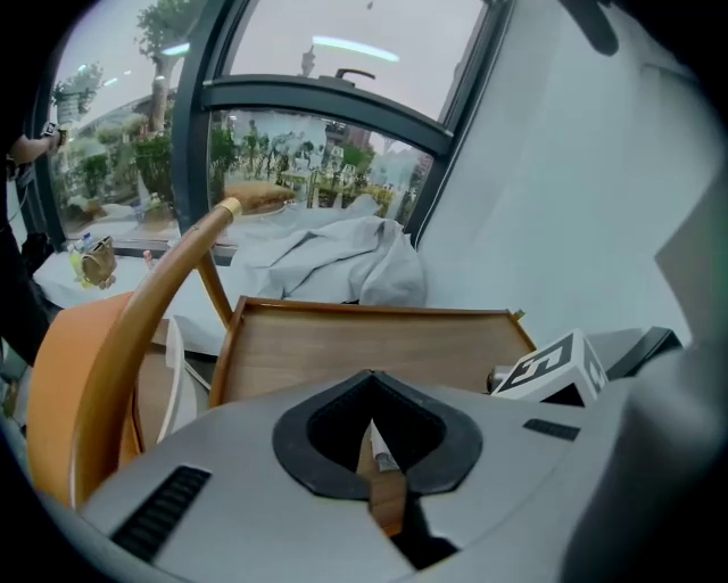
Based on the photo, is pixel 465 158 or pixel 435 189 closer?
pixel 465 158

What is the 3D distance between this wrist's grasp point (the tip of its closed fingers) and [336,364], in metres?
0.119

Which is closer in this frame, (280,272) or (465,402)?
(465,402)

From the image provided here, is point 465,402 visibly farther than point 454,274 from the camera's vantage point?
No

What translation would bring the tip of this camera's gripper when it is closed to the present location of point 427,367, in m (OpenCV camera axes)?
(0.084, 0.069, 0.135)

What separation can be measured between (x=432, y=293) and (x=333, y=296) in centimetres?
34.4

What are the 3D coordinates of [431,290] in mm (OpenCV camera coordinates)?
(231, 10, 596)

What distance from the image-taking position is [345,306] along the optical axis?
0.266 m

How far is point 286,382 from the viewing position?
17.3 cm

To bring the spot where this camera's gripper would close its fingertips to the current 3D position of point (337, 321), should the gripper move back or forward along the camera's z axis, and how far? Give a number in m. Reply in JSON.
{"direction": "forward", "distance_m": 0.146}

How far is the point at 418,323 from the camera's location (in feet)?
0.996

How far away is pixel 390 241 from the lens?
512 mm

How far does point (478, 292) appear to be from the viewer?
0.554 m

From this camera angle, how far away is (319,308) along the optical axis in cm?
25.1

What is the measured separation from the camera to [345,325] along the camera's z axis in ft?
0.843

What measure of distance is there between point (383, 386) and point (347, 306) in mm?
185

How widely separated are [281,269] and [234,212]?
12.63 inches

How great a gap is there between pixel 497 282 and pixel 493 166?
1.176ft

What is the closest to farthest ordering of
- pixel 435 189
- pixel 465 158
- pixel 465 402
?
pixel 465 402
pixel 465 158
pixel 435 189

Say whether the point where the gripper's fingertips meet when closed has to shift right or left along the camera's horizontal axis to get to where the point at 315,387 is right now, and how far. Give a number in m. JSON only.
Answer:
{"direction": "left", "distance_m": 0.033}

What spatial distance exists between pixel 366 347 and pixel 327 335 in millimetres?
60

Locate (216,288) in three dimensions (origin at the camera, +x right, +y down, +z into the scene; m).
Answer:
(-0.168, 0.001, 0.156)

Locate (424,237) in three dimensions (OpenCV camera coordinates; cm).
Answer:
(22.9, -20.3, 65.2)

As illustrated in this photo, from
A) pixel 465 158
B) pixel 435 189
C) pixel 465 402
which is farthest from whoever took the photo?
pixel 435 189

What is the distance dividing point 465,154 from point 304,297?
0.716 meters

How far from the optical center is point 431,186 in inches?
22.83

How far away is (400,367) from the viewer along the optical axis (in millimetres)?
233
